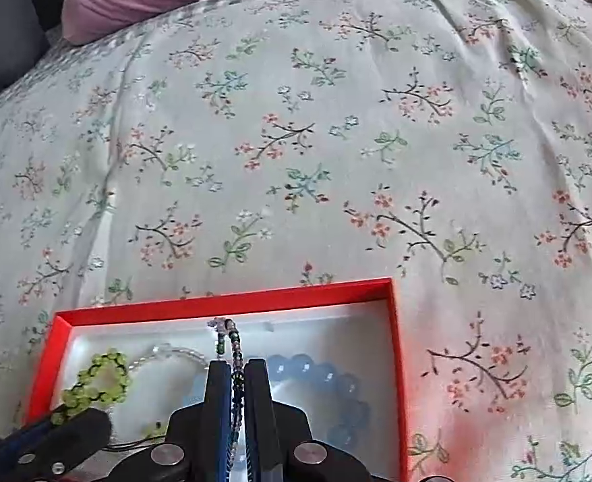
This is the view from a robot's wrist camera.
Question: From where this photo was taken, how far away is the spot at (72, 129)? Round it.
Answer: approximately 37 cm

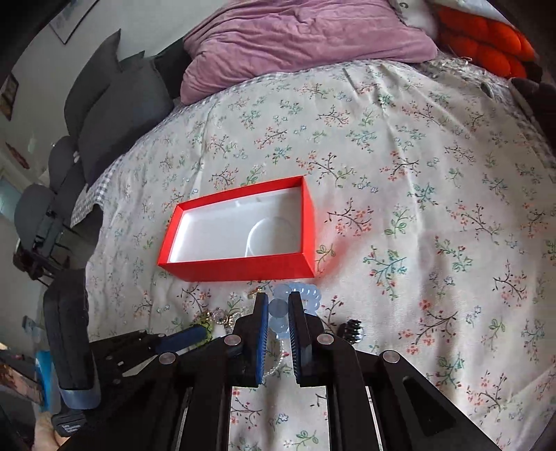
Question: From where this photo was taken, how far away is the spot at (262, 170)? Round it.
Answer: approximately 31 cm

